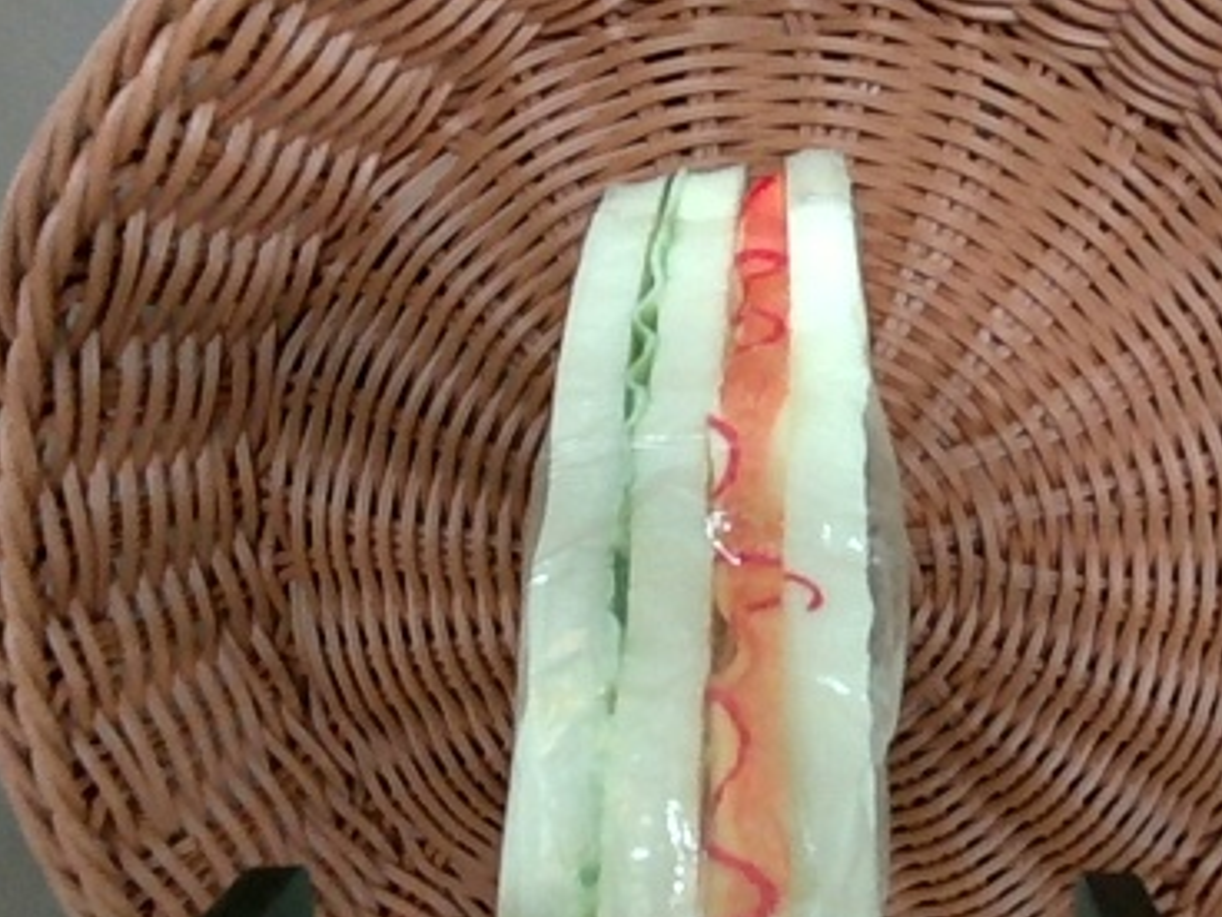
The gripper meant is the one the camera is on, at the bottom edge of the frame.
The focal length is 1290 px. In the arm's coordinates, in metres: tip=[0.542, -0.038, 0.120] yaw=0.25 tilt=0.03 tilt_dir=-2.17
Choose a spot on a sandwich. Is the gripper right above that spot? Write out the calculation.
Sandwich: at (698, 662)
Where the gripper would land: (703, 891)
Offset right in the picture ≈ -0.002 m
Offset up in the picture ≈ 0.025 m
Picture right, in the arm's axes = (cos(yaw), sin(yaw)) = (cos(0.25), sin(0.25)) = (0.969, 0.247)
Picture up, in the arm's axes = (-sin(yaw), cos(yaw)) = (-0.247, 0.969)
Move = offset right × picture right + offset up × picture up = -0.002 × (0.969, 0.247) + 0.025 × (-0.247, 0.969) = (-0.008, 0.024) m
Goal = tip + move = (0.542, -0.038) + (-0.008, 0.024) = (0.534, -0.014) m
Length of the move = √((-0.008)² + 0.024²) = 0.025 m
Lined up (within 0.02 m)? 0.025 ≥ 0.02, so no
